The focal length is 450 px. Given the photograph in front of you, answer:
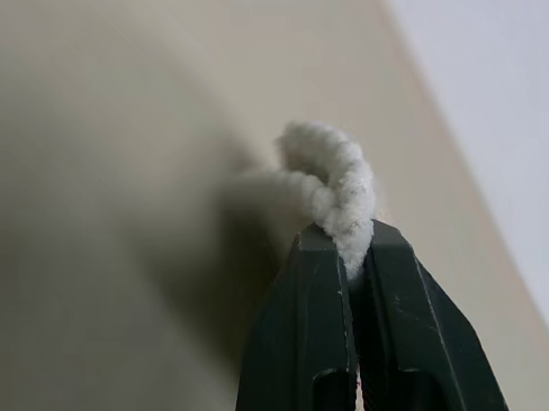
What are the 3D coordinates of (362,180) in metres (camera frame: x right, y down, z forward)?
(0.017, -0.005, 0.086)

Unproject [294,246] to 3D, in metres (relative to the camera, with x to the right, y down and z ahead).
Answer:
(0.003, 0.007, 0.076)

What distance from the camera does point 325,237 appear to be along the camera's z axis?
3.08 inches

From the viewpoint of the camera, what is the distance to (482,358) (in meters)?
0.062

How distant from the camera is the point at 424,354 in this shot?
6.0 centimetres

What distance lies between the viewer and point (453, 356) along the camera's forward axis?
0.200 ft

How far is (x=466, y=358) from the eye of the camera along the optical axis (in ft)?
0.201

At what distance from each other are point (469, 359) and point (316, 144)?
0.191ft

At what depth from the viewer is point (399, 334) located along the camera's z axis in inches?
2.45

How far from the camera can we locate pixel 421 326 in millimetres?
63

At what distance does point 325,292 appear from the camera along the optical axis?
0.067 meters

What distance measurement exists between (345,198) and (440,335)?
3.1 cm

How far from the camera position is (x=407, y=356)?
6.0cm

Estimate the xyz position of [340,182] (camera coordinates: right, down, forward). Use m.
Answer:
(0.013, -0.005, 0.088)
